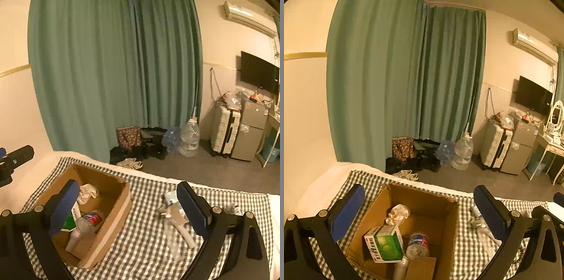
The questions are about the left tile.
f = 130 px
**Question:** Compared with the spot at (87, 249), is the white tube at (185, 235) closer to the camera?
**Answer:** no

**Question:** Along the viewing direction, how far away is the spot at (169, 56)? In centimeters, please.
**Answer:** 157 centimeters

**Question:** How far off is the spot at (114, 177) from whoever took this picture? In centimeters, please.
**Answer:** 35 centimeters

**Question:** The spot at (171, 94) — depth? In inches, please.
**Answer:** 72 inches

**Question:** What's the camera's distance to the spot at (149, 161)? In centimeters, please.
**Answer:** 152 centimeters

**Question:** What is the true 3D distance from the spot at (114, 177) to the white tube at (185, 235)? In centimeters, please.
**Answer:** 29 centimeters

